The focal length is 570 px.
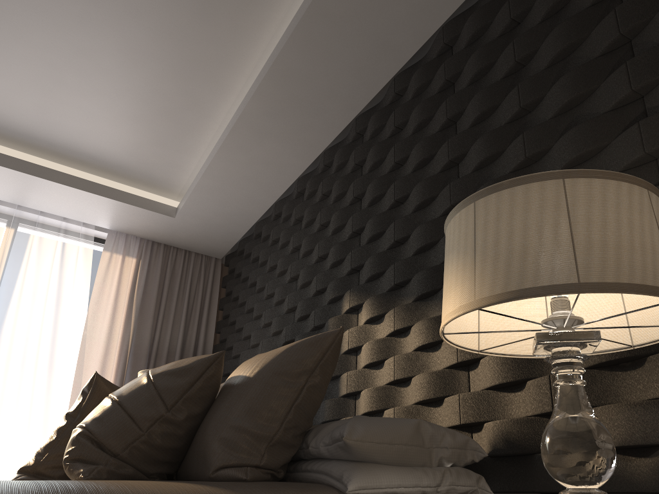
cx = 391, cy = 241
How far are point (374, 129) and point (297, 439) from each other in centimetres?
166

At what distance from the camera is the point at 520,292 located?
0.89 metres

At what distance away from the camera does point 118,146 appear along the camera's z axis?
375 centimetres

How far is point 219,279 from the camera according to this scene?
5.01 meters

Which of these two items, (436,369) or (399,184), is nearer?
(436,369)

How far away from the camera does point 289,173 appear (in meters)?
3.71

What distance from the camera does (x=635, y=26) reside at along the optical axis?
1.58 metres

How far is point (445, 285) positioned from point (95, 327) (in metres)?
3.93

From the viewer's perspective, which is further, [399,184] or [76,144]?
[76,144]

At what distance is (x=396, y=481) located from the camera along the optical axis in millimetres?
1490

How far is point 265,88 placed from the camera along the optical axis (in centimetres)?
292

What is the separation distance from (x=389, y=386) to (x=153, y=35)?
2.07 m

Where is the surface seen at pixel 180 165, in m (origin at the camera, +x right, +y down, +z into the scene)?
(-1.48, -0.53, 3.97)

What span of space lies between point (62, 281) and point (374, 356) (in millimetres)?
2982

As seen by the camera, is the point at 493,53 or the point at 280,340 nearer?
the point at 493,53

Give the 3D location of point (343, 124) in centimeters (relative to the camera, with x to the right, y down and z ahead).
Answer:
(-27, -66, 321)

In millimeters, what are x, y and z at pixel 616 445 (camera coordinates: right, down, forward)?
(530, 481, 1335)

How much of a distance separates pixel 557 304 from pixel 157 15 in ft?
8.16

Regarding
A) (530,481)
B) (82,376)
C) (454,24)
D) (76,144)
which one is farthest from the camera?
(82,376)

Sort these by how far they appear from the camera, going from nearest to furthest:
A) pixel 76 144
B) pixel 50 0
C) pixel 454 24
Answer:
pixel 454 24, pixel 50 0, pixel 76 144

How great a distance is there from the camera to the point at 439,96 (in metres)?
2.46

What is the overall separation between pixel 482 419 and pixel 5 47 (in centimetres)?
298

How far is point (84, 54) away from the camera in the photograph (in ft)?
9.71
